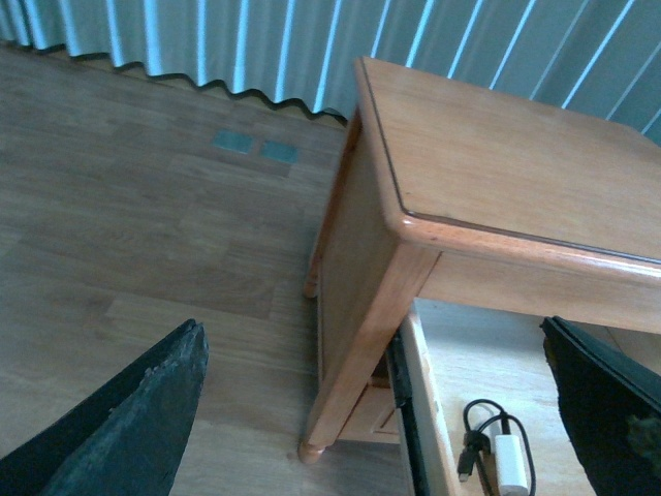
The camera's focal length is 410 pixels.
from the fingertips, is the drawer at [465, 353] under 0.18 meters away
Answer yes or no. No.
